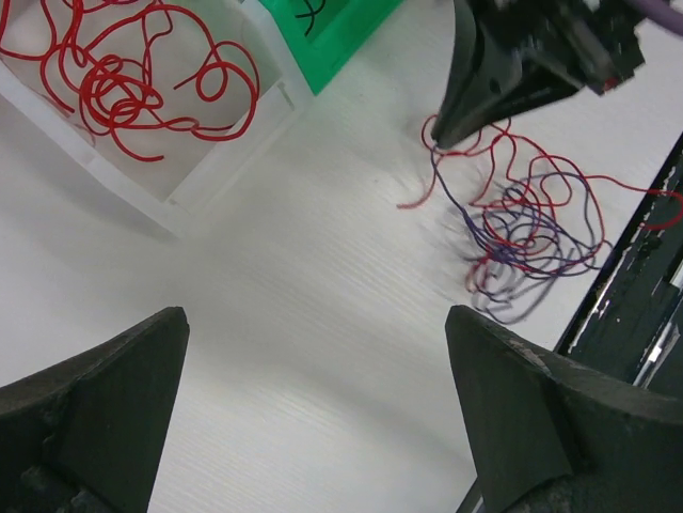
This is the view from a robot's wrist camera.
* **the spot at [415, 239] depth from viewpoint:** 13.0 in
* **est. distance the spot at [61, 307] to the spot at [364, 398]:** 8.3 in
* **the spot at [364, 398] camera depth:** 12.9 in
